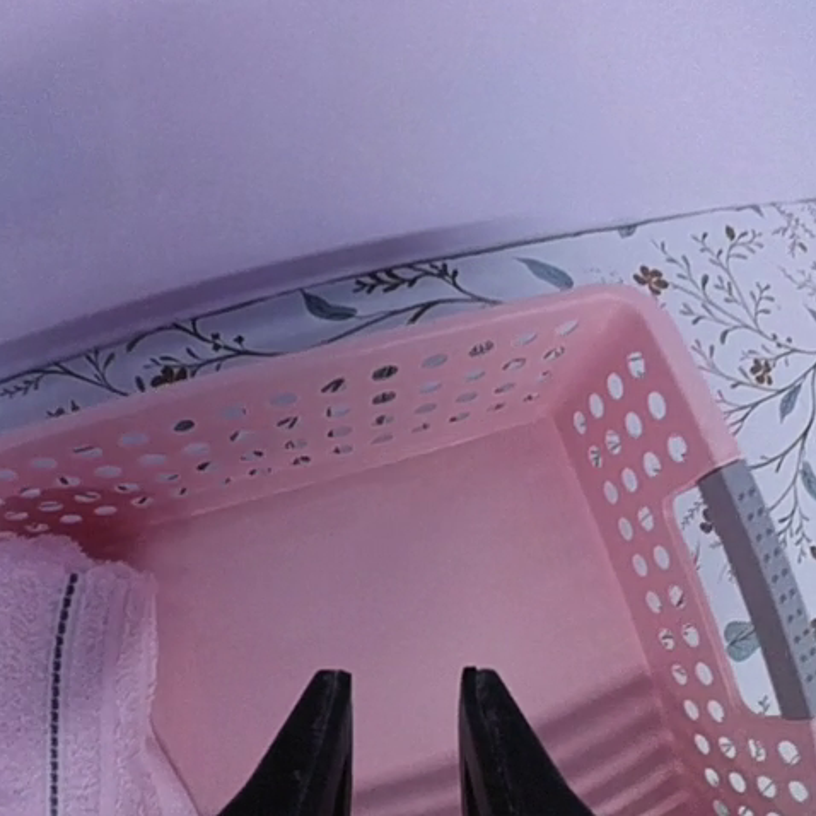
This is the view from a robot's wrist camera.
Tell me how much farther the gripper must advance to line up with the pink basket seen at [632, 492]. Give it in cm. 9.5 centimeters.
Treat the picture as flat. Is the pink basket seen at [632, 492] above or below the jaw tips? Above.
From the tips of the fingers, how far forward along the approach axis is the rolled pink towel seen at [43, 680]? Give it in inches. 1.0 inches.
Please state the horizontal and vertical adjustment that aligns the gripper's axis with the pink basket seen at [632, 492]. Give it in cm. Right by 7.8 centimeters, down by 2.4 centimeters.
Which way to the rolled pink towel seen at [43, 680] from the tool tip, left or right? Left.
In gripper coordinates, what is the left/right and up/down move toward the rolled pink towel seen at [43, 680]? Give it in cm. Left by 10.9 centimeters, down by 4.9 centimeters.
